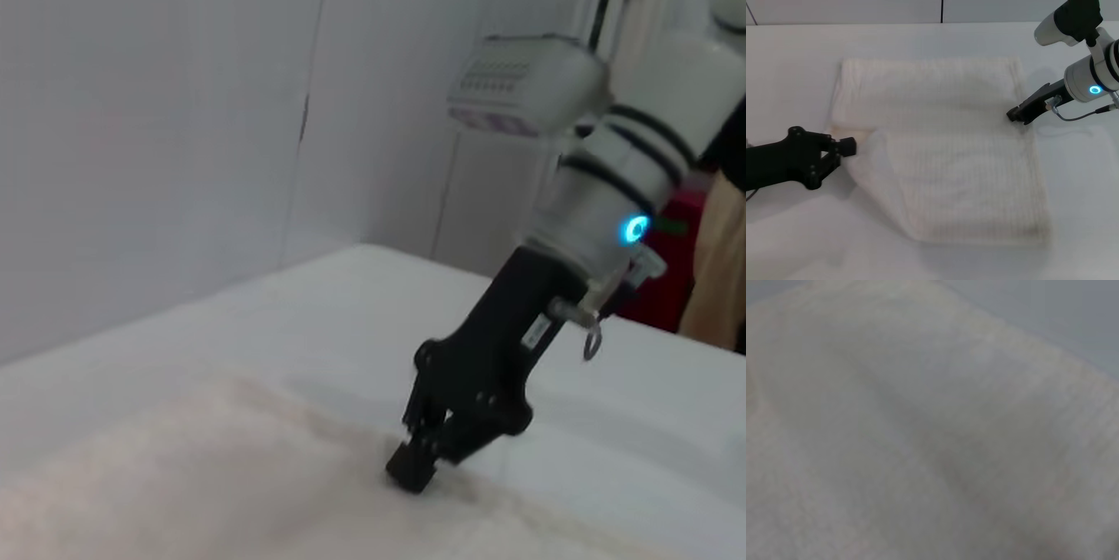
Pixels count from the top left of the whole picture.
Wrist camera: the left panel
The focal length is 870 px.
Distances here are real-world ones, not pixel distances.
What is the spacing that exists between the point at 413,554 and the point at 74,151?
1.048ft

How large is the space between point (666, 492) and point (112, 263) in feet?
1.279

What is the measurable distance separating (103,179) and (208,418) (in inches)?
7.08

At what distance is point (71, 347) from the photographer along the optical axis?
1.925 feet

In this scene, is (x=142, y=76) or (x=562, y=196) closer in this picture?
(x=562, y=196)

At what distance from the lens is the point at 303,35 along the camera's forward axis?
73.0 cm

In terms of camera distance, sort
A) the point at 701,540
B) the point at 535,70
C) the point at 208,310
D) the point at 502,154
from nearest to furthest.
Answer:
the point at 535,70 < the point at 701,540 < the point at 208,310 < the point at 502,154

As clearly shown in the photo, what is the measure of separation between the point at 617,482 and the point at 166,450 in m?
0.268

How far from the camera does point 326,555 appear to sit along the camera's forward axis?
41.0 cm

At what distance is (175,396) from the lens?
20.92 inches

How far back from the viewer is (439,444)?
1.461ft

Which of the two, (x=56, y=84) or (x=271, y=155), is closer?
(x=56, y=84)

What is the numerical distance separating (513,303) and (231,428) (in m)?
0.179

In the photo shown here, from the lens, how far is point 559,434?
1.915 ft

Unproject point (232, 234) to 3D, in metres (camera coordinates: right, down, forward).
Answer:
(-0.117, -0.039, 0.728)

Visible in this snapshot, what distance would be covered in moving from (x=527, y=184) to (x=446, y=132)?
15.99 inches

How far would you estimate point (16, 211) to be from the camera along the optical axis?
1.701ft

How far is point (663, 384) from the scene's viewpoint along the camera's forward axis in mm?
707

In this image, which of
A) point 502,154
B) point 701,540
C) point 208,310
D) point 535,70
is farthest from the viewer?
point 502,154

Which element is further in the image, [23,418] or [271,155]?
[271,155]

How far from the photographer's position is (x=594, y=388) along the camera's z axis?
0.673m

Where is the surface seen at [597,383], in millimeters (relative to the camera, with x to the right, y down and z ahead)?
(174, 80, 687)

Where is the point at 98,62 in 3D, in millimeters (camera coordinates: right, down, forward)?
(-170, -135, 538)
